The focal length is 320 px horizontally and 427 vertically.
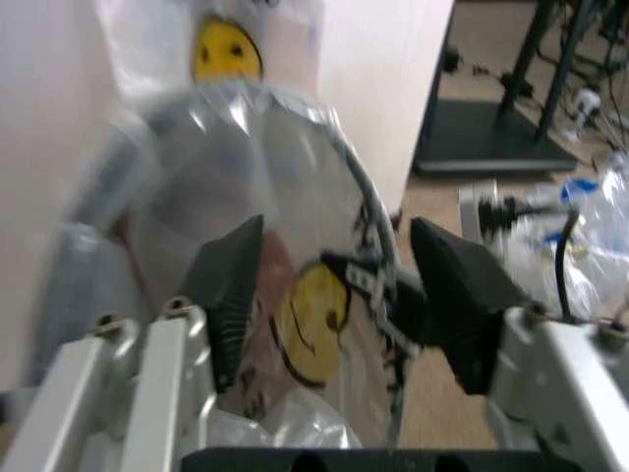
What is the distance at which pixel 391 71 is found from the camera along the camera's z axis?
25.56 inches

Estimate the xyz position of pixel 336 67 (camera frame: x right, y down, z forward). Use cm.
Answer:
(4.5, -22.6, 56.8)

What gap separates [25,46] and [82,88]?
0.179ft

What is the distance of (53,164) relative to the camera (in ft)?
1.298

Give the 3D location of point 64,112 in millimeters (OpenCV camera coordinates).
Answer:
(-296, -111, 378)

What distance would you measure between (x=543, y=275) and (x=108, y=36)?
84.5 cm

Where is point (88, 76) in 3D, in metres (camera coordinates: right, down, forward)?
(-0.265, -0.143, 0.376)

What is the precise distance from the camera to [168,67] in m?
0.365

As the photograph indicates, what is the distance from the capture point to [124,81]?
334mm

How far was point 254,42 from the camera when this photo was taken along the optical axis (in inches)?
17.13

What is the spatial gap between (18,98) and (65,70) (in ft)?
0.172

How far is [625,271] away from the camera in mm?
685

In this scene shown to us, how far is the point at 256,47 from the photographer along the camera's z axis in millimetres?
439

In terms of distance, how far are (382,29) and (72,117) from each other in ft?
1.646

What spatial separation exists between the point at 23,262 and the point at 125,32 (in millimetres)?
286

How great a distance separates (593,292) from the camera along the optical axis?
0.706 metres

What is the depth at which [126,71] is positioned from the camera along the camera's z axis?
1.095 ft
